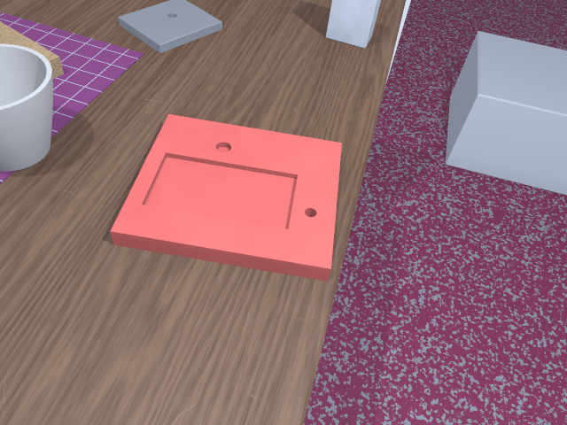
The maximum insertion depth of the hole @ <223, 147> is 0.4 cm.
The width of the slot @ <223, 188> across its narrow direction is 5.0 cm.
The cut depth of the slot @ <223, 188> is 0.4 cm.
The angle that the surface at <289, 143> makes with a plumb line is 90 deg.
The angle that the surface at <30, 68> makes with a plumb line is 12 deg.
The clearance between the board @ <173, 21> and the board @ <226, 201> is 10.7 cm.
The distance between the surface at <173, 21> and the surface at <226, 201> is 24.0 cm.
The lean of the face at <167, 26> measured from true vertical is 90 deg.
